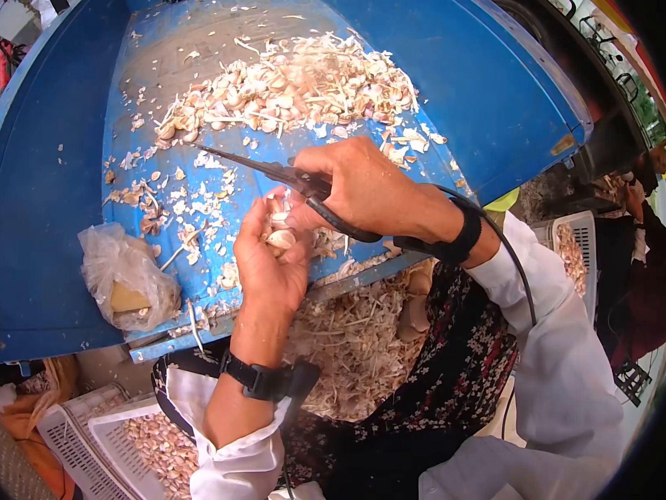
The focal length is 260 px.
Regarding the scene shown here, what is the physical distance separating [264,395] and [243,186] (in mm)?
268

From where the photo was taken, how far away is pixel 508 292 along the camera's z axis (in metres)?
0.212

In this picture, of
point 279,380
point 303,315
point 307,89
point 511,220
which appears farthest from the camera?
point 303,315

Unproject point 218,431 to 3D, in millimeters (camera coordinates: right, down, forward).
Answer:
(-107, 186, 190)

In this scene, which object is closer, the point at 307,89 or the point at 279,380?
the point at 279,380

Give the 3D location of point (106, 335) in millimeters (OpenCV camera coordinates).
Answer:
(-295, 121, 225)

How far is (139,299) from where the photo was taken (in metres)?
0.251

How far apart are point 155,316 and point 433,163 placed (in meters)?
0.463

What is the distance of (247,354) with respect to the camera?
0.222 meters

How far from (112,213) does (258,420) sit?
1.224 feet

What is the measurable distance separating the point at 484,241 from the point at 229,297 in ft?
0.958

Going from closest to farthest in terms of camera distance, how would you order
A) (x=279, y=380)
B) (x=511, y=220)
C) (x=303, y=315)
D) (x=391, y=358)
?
(x=511, y=220)
(x=279, y=380)
(x=303, y=315)
(x=391, y=358)

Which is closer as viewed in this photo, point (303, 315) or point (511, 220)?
point (511, 220)

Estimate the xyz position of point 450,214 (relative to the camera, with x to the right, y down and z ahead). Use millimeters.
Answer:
(95, -27, 189)

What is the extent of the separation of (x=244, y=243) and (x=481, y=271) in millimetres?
228

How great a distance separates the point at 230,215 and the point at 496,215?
34.75 inches

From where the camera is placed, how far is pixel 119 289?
0.230m

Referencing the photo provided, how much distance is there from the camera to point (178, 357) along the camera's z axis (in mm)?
248

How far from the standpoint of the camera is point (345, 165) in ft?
0.605

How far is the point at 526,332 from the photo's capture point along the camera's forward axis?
211mm

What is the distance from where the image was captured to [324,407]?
622 mm

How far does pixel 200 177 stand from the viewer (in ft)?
1.078

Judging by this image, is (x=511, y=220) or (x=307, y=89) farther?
(x=307, y=89)
